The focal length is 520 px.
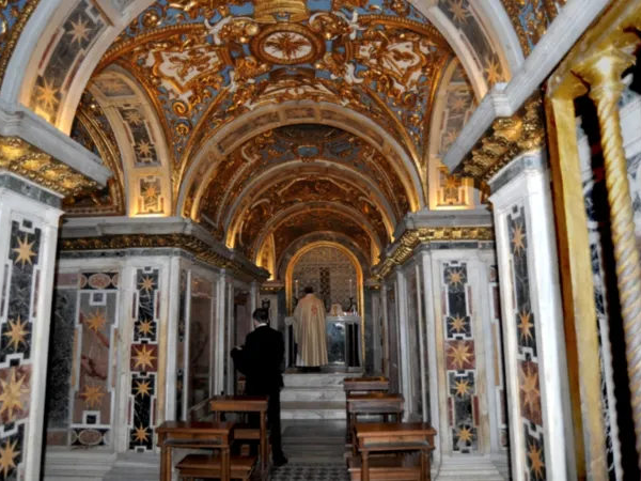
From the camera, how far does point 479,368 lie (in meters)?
7.75

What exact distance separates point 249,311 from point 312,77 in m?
8.97

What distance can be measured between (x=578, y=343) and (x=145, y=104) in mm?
6730

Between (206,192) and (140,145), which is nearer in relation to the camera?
(140,145)

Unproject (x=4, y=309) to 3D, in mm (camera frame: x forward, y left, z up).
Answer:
(4191, 2565, -560)

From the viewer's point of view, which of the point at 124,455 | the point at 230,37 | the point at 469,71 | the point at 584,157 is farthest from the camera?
the point at 124,455

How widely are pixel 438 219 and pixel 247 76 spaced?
3566 mm

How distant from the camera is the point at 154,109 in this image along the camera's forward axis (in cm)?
763

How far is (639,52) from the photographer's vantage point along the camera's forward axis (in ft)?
8.49

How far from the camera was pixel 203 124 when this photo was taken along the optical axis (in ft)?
27.0

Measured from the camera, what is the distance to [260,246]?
16.1 m

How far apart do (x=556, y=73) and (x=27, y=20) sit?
12.9 feet

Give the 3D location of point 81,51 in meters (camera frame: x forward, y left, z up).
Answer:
(4.81, 2.22, 1.75)

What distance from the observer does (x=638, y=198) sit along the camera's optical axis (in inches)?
109

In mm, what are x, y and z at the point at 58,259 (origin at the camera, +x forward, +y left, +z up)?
(8489, 4309, -307)

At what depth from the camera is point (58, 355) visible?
8419mm

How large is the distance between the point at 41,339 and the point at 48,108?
207 centimetres

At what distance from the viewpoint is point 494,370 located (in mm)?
7764

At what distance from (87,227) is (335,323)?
1272 centimetres

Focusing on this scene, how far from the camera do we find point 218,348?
1111cm

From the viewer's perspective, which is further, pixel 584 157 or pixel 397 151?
pixel 397 151

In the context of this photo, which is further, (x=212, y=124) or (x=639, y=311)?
(x=212, y=124)

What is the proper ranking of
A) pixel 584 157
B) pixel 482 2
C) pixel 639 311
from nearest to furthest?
pixel 639 311, pixel 584 157, pixel 482 2
